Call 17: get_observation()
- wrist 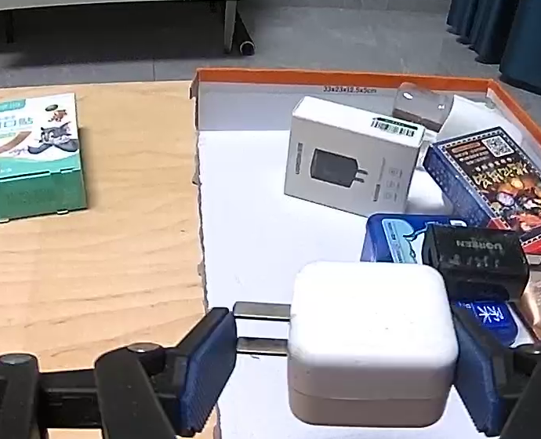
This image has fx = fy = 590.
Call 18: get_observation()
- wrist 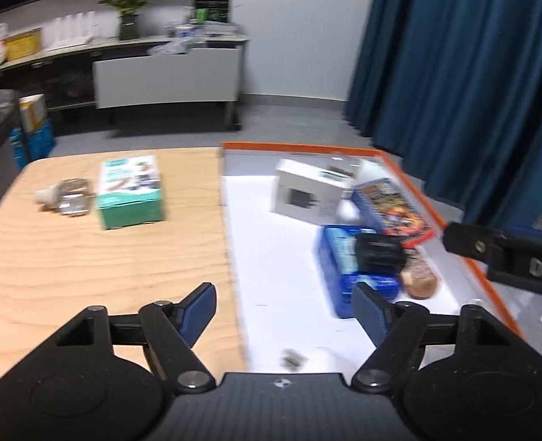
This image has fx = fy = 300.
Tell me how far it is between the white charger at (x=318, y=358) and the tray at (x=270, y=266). It's about 9.9 cm.
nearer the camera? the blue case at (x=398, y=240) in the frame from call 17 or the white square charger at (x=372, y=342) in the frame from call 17 Closer: the white square charger
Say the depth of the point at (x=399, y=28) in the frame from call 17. Depth: 168.5 cm.
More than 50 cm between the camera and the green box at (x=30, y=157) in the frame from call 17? No
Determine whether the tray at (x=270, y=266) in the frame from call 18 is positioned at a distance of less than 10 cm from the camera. No
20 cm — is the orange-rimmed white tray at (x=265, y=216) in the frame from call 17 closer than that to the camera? No
